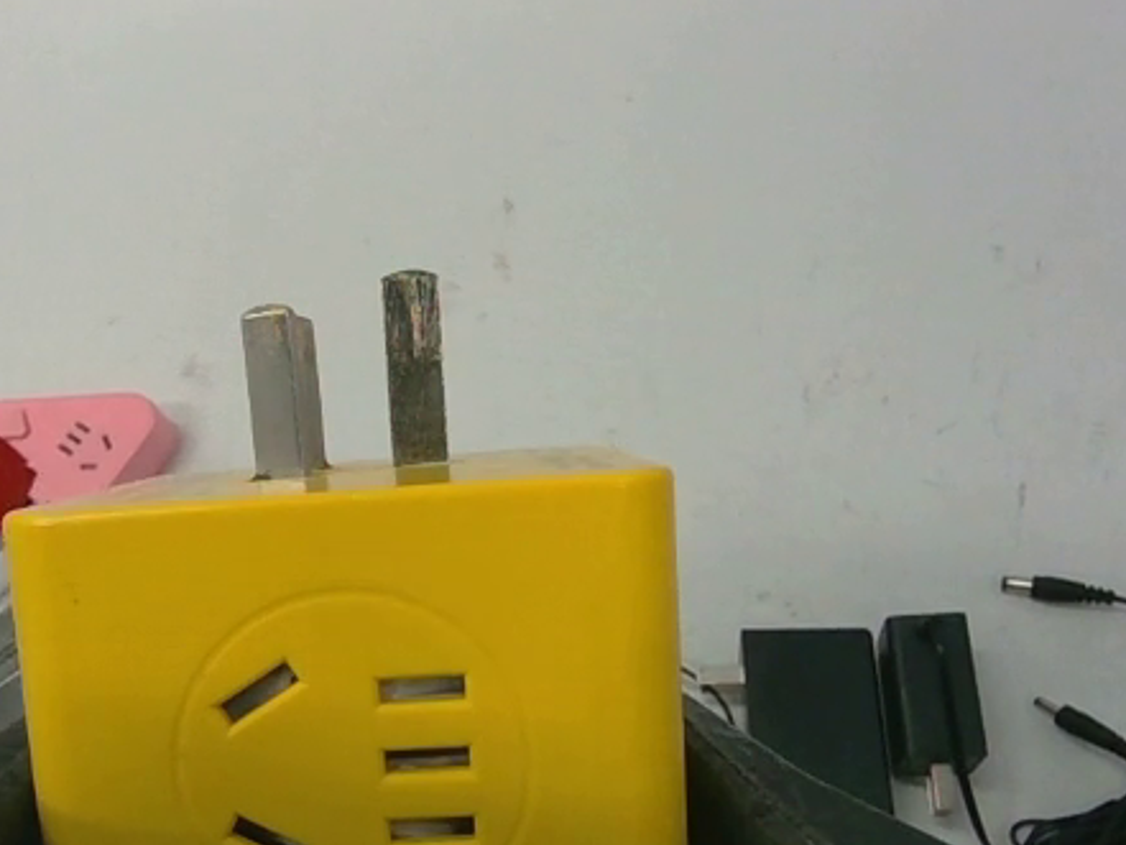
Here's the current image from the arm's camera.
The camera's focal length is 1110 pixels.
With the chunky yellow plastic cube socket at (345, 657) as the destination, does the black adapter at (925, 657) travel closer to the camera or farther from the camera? Closer
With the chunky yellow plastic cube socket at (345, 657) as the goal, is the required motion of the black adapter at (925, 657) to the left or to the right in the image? Left
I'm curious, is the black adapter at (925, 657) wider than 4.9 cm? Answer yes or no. No
